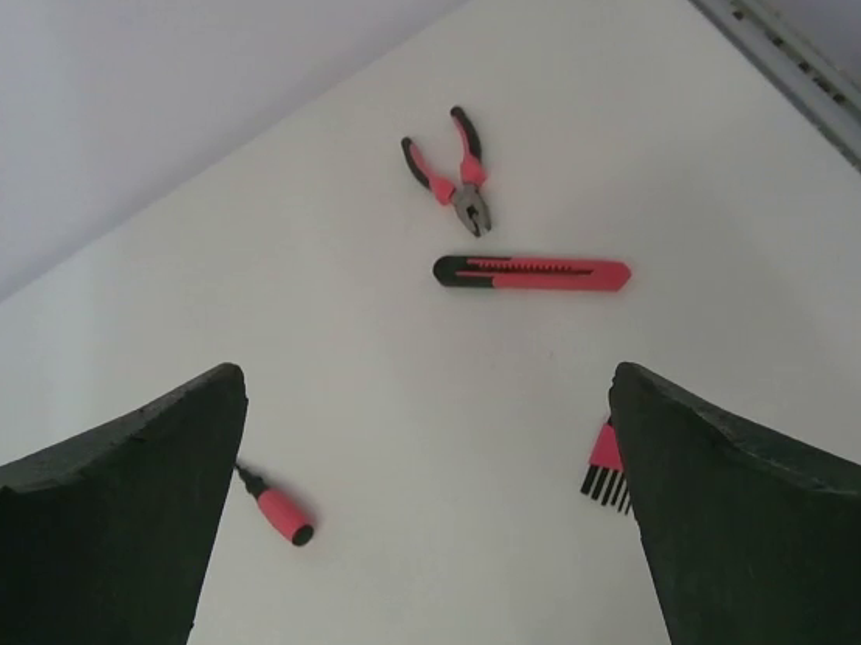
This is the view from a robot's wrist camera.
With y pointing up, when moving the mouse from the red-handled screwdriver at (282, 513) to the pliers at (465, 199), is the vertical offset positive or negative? Positive.
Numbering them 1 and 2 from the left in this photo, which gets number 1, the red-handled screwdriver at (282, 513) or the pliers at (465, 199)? The red-handled screwdriver.
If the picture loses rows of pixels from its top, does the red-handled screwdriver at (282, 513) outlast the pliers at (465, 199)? Yes.
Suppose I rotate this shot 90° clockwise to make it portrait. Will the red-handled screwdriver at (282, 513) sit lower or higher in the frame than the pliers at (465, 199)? Higher.
